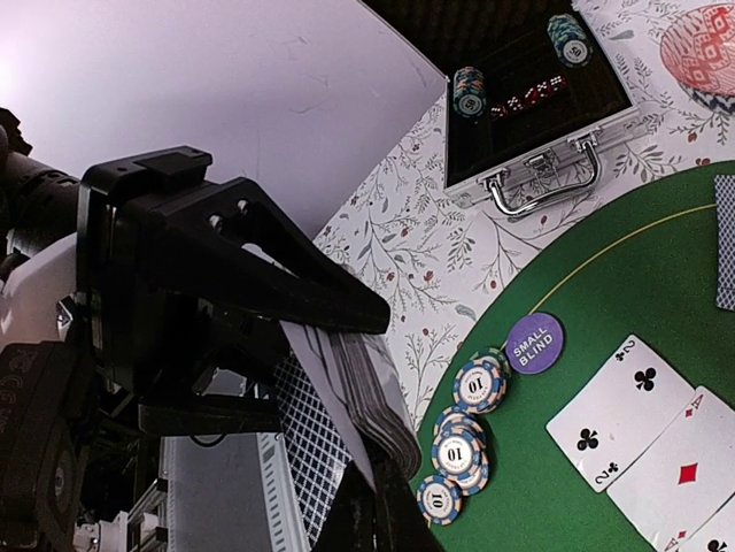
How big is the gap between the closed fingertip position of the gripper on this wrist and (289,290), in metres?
0.057

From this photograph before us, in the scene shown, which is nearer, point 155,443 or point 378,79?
point 378,79

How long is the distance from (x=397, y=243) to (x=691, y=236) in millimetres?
312

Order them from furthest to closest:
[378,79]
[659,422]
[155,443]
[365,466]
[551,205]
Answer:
[155,443] > [378,79] > [551,205] > [659,422] > [365,466]

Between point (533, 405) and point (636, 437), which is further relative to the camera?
point (533, 405)

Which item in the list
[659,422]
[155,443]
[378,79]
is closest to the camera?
[659,422]

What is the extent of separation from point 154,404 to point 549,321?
0.251 meters

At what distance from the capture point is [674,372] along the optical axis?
180 millimetres

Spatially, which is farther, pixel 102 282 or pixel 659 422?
pixel 659 422

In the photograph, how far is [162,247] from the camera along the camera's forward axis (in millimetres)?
96

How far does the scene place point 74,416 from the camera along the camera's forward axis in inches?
2.60

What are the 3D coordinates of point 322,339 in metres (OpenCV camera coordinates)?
(-0.014, 0.020, 0.117)

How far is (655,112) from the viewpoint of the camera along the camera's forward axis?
0.846ft

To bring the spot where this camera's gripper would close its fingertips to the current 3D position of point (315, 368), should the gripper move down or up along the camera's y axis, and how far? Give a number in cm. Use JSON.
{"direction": "up", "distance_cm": 2.6}

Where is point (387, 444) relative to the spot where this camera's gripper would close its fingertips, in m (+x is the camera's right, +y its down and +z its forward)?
(0.003, -0.008, 0.003)

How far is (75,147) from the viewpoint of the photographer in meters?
0.479

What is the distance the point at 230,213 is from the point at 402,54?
0.542 meters

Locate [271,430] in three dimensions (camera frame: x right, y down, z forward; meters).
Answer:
(-0.037, 0.058, 0.136)

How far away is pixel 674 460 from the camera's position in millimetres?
157

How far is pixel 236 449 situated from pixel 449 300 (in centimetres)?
38.7

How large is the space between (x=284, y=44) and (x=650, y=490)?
0.633 meters

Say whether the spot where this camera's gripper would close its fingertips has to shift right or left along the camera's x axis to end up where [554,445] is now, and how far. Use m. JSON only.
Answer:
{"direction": "right", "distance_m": 0.119}

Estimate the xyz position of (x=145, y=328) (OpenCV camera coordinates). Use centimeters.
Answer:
(-7.4, 1.8, 11.3)

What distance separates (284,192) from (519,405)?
510 millimetres

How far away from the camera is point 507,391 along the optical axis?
0.267m

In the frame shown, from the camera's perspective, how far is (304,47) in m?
0.504

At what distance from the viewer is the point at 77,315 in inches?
4.20
